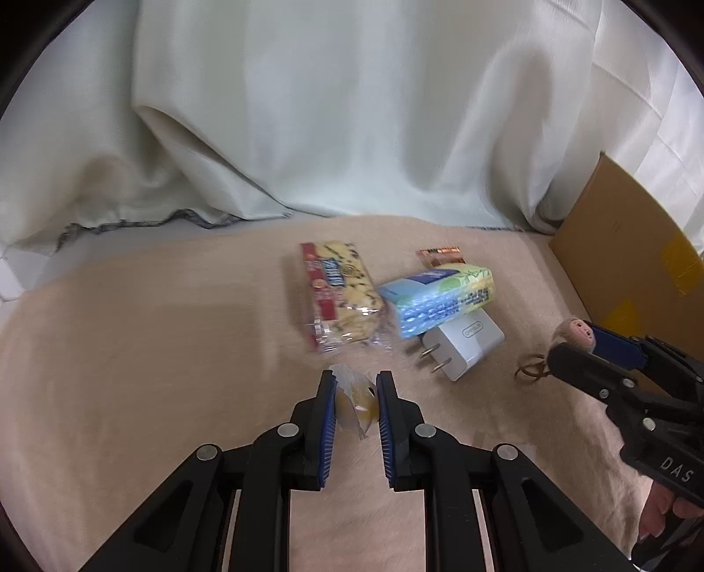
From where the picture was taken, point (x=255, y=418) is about 0.142 m away.
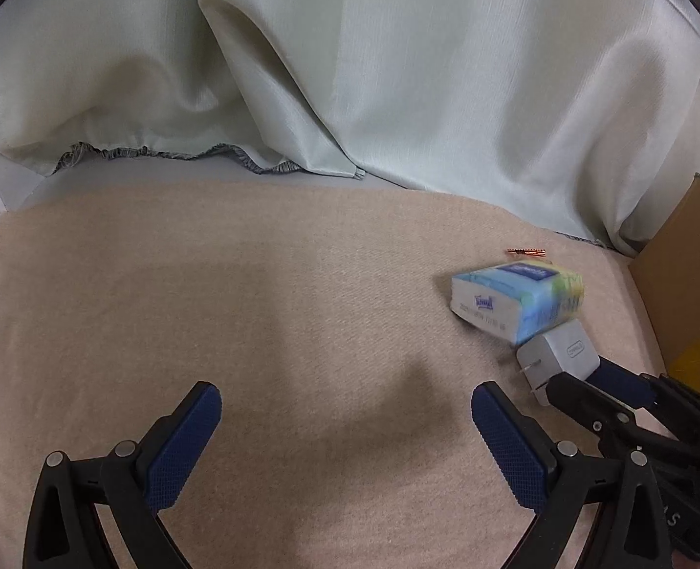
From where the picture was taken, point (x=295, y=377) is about 0.130 m away.
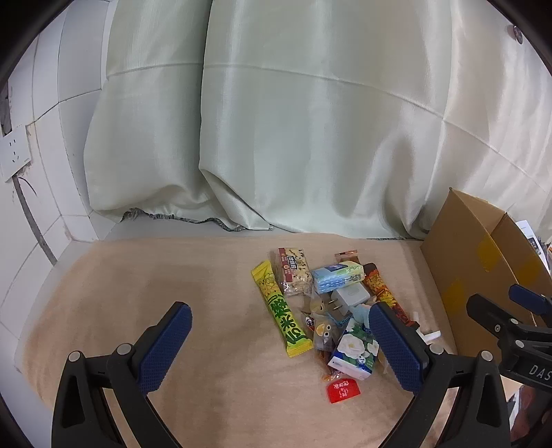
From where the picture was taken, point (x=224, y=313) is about 0.277 m away.
